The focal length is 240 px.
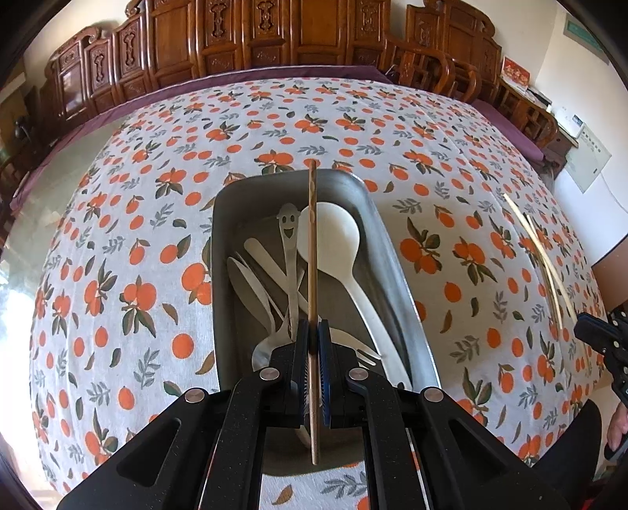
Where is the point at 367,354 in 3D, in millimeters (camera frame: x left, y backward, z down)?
(-38, -159, 62)

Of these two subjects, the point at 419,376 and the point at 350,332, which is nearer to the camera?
the point at 419,376

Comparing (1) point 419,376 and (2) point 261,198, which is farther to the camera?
(2) point 261,198

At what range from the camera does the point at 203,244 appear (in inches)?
8.46

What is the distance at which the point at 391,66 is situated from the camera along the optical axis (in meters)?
0.786

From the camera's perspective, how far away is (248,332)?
0.178 meters

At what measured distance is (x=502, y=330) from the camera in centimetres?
18.7

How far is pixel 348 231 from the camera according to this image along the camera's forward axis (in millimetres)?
200

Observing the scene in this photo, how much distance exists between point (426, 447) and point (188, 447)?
0.223 ft

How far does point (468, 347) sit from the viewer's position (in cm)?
18.0

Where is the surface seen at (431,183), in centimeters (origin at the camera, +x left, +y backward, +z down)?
(-15.7, -28.0, -11.1)

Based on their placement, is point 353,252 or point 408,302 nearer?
point 408,302

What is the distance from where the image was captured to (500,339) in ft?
0.599

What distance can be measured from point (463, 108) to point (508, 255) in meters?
0.539

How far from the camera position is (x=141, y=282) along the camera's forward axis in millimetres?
191

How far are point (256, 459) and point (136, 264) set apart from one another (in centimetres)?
23.3

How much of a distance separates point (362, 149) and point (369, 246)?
18.0 centimetres

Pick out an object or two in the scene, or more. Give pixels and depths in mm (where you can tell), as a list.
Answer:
- metal tray (393, 261): 159 mm
- white ladle (334, 235): 200 mm
- smiley-handled spoon (289, 232): 214 mm
- brown wooden chopstick (312, 251)
